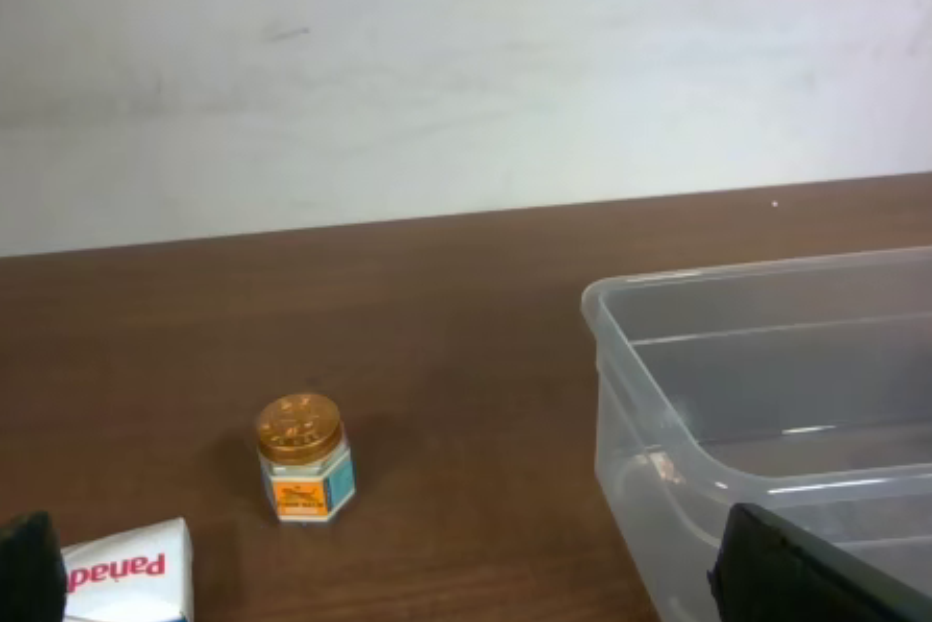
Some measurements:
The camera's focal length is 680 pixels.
In this image, how far are the gripper's fingertips from the jar at pixel (299,424) in millimeters?
Answer:
Approximately 209mm.
how far in front of the tool tip is the container at pixel (832,387), along the approach
Use millimeters.
Answer:
Approximately 204mm.
Please say if the container at pixel (832,387) is on the left or right of the tool.
Answer:
Right.
